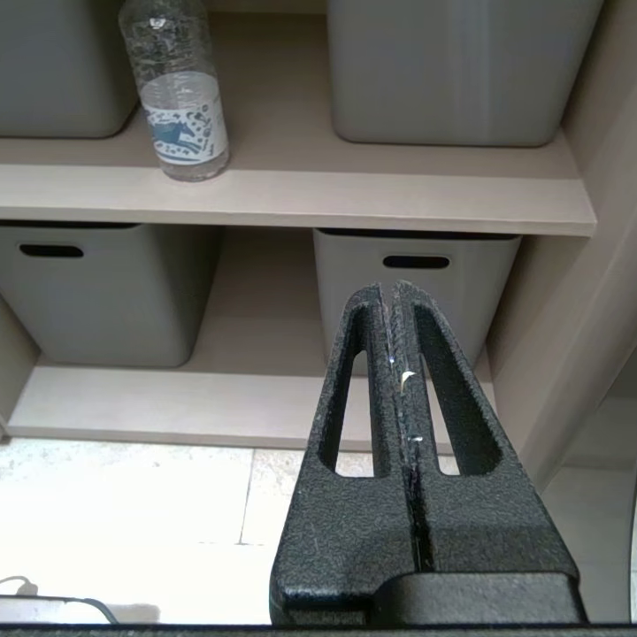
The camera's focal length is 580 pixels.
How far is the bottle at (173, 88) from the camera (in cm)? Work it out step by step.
Real size ≈ 6.7 cm
Endpoints: (140, 94), (217, 81)
Size in the image = sqrt((217 - 140)^2 + (94 - 81)^2) = 78 px
Depth = focal length * real size / size in the image = 580 * 6.7 / 78 = 49.8 cm
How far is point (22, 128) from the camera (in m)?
0.596
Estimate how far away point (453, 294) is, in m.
0.758
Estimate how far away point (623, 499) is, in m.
0.471
